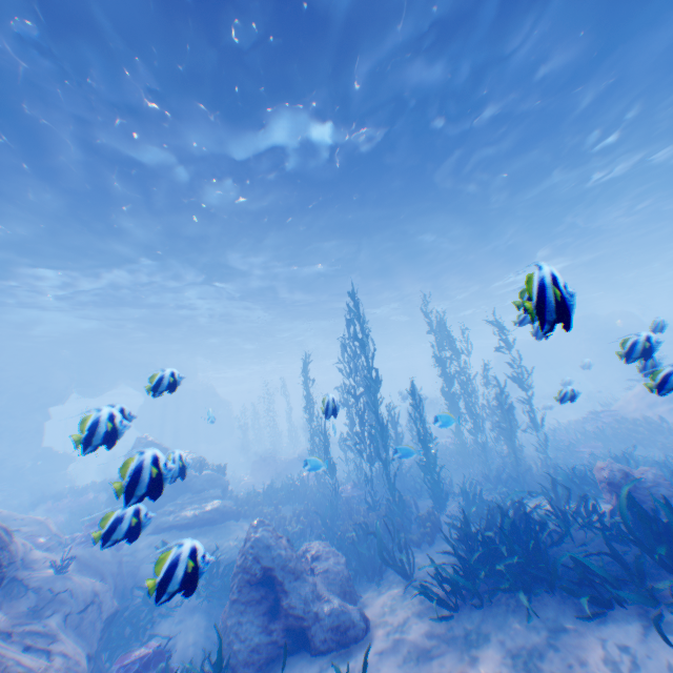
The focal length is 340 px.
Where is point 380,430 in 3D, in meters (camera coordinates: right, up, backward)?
(1.48, -3.20, -11.44)

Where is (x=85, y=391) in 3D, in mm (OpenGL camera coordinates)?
(-23710, -5219, -31812)

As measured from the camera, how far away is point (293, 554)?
7.25m

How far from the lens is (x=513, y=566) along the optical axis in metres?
6.47

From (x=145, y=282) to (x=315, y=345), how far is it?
25986 millimetres

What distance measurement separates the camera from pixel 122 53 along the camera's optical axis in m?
7.50

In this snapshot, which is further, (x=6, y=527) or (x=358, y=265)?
(x=358, y=265)

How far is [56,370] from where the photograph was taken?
87.5ft

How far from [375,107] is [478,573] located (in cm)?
1190

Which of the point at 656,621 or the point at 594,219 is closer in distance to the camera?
the point at 656,621

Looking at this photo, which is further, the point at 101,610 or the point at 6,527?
the point at 101,610

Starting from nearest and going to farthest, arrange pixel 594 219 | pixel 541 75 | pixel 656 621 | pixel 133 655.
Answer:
pixel 656 621, pixel 133 655, pixel 541 75, pixel 594 219

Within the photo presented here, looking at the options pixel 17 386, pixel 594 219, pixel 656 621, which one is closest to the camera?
pixel 656 621

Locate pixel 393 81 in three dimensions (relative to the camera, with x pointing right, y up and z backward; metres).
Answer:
(1.57, 6.99, -9.22)

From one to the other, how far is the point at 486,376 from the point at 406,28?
1317 centimetres

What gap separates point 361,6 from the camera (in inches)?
290

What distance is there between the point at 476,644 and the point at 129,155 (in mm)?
14142

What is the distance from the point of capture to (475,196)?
15.4 meters

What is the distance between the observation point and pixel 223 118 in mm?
9469

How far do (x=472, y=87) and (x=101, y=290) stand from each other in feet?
64.4

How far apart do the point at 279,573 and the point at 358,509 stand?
650 cm

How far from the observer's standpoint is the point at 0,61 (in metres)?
7.28

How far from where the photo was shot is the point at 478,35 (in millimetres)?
8375
